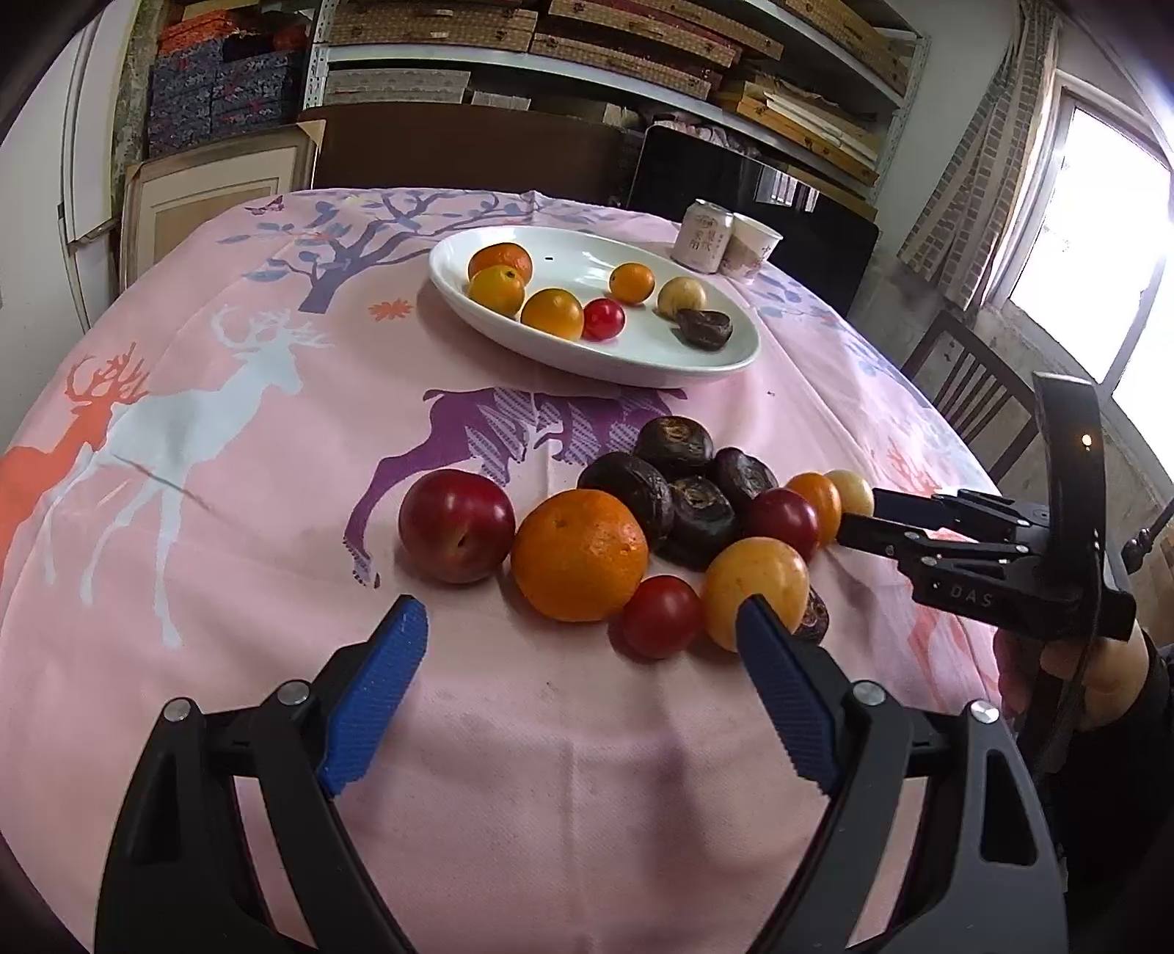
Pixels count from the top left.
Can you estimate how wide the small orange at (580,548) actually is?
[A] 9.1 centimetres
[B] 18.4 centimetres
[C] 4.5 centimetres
[C] 4.5 centimetres
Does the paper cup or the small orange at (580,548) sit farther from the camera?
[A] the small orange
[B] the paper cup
[B] the paper cup
